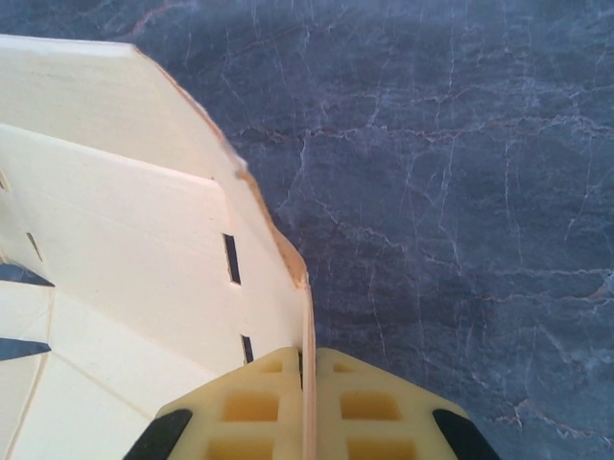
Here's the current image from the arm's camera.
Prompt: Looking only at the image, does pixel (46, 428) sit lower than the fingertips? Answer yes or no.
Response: Yes.

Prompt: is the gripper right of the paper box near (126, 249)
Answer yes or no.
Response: Yes.

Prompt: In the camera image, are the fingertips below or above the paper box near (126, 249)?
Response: Below.

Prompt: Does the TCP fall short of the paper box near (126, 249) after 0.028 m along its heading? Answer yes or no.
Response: Yes.

